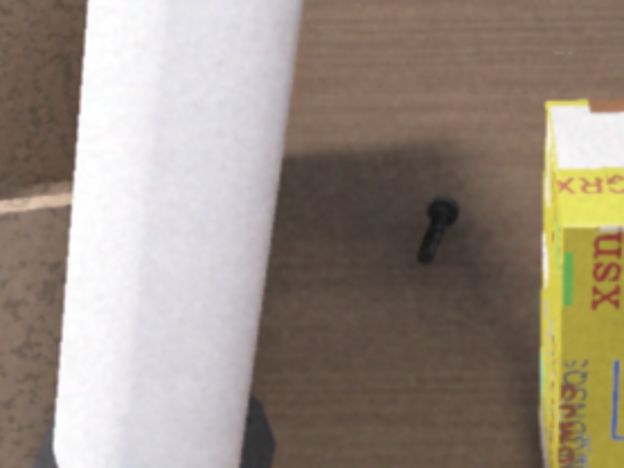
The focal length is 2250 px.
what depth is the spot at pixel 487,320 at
40.3 in.
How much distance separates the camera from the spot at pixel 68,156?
44.3 in.
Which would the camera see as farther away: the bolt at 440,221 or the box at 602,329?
The bolt.
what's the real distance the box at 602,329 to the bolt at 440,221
10.3 in.
